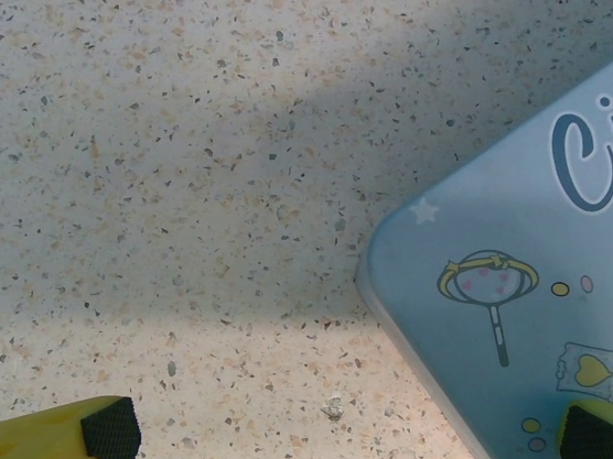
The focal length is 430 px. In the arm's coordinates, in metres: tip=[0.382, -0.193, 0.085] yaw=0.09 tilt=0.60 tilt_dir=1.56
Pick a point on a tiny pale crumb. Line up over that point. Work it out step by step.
Tiny pale crumb: at (334, 408)
Spot straight below the gripper: (333, 375)
Error right in the image ≈ 0.000 m
Error up in the image ≈ -0.013 m
Image right, in the arm's axes = (cos(yaw), sin(yaw)) = (cos(0.09), sin(0.09)) = (0.996, 0.090)
Image up, in the arm's axes = (-sin(yaw), cos(yaw)) = (-0.090, 0.996)
Move = error right · image right + error up · image up = 0.000 · (0.996, 0.090) + (-0.013) · (-0.090, 0.996) = (0.001, -0.013) m
Goal = tip + move = (0.382, -0.193) + (0.001, -0.013) = (0.383, -0.206) m
Length of the move = √(0.001² + (-0.013)²) = 0.013 m
Lined up already (within 0.02 m)? 0.013 < 0.02, so yes
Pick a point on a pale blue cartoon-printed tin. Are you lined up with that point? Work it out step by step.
Pale blue cartoon-printed tin: at (560, 275)
Spot straight below the gripper: (333, 375)
Error right in the image ≈ 0.051 m
Error up in the image ≈ 0.033 m
Image right, in the arm's axes = (cos(yaw), sin(yaw)) = (cos(0.09), sin(0.09)) = (0.996, 0.090)
Image up, in the arm's axes = (-sin(yaw), cos(yaw)) = (-0.090, 0.996)
Move = error right · image right + error up · image up = 0.051 · (0.996, 0.090) + 0.033 · (-0.090, 0.996) = (0.048, 0.037) m
Goal = tip + move = (0.382, -0.193) + (0.048, 0.037) = (0.430, -0.156) m
Length of the move = √(0.048² + 0.037²) = 0.061 m
Lined up (within 0.02 m)? 0.061 ≥ 0.02, so no
